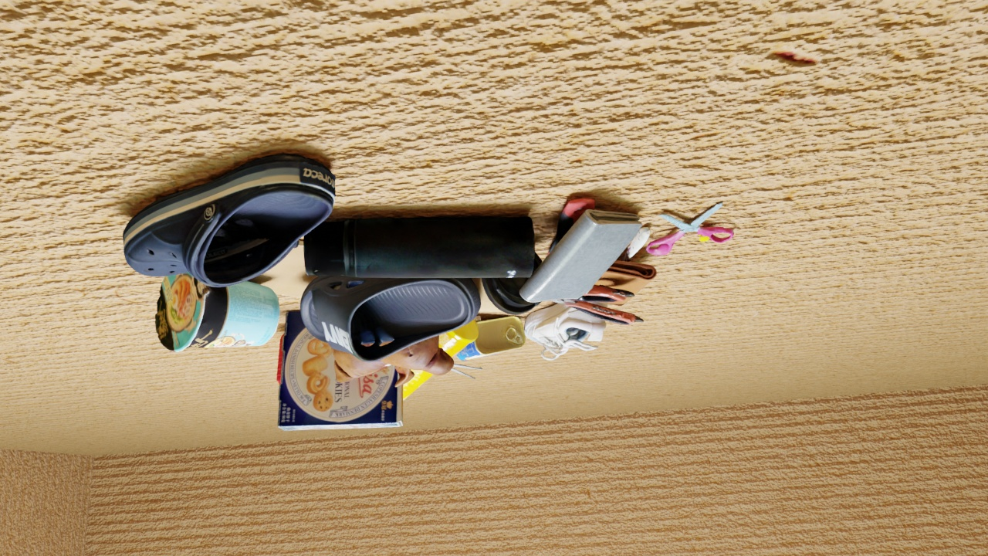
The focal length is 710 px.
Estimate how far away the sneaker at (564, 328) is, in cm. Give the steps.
Opposite edges: (523, 326), (605, 326)
Physical span across the view ≈ 13.4 cm
Span in the image = 605 − 523 = 82 px
Distance from the camera = focal length × physical span ÷ span in the image = 710 × 13.4 ÷ 82 = 116.0 cm
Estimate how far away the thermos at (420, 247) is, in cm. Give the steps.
Opposite edges: (304, 247), (534, 247)
Physical span across the view ≈ 25.4 cm
Span in the image = 534 − 304 = 230 px
Distance from the camera = focal length × physical span ÷ span in the image = 710 × 25.4 ÷ 230 = 78.4 cm
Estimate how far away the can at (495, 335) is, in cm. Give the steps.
Opposite edges: (455, 355), (525, 339)
Physical span across the view ≈ 12.4 cm
Span in the image = √((525 − 455)² + (355 − 339)²) = 72 px
Distance from the camera = focal length × physical span ÷ span in the image = 710 × 12.4 ÷ 72 = 122.3 cm
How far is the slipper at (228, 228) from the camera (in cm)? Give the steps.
Opposite edges: (128, 264), (334, 177)
Physical span across the view ≈ 21.5 cm
Span in the image = √((334 − 128)² + (264 − 177)²) = 224 px
Distance from the camera = focal length × physical span ÷ span in the image = 710 × 21.5 ÷ 224 = 68.1 cm
